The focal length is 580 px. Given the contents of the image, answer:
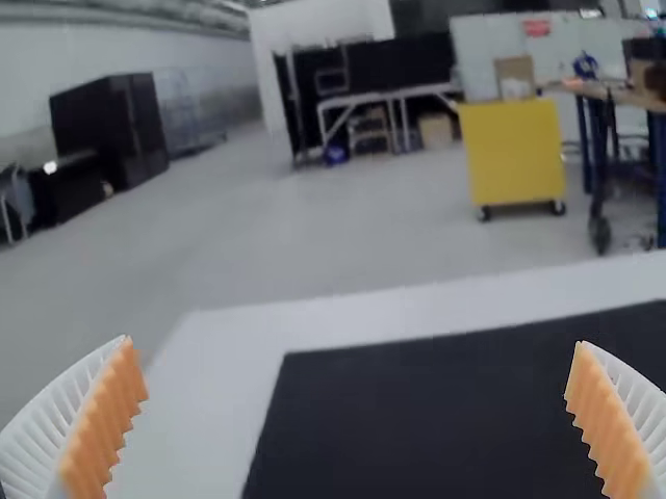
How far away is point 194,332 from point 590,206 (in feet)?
10.541

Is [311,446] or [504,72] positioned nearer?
[311,446]

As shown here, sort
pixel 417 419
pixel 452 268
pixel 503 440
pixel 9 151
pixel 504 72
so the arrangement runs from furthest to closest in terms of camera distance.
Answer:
pixel 9 151 > pixel 504 72 > pixel 452 268 > pixel 417 419 > pixel 503 440

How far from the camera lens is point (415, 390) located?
73.0cm

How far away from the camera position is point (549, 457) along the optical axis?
0.552m

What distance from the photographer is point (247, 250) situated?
143.14 inches

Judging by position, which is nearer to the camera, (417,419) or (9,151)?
(417,419)

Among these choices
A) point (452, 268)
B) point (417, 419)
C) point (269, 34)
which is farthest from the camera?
point (269, 34)

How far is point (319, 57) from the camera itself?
5.627m

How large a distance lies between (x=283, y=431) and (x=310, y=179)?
15.722 ft

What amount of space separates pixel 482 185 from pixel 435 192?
0.899 meters

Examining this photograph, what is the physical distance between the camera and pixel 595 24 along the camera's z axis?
14.722ft

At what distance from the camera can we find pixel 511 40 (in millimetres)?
4777

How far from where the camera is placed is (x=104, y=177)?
5.498 metres

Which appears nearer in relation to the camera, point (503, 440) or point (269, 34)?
point (503, 440)

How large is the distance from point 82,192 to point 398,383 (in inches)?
207.55

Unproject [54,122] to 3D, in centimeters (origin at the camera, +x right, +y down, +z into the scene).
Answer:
(-292.6, -132.6, 463.6)

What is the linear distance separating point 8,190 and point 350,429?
501.3 cm

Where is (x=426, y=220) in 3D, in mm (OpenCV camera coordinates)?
(437, -254, 3723)

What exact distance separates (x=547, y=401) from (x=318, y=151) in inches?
221.38

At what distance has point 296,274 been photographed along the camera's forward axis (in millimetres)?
3115

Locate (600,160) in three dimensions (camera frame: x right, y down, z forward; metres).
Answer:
(1.688, -0.693, 3.635)

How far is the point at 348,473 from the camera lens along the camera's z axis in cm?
58.7
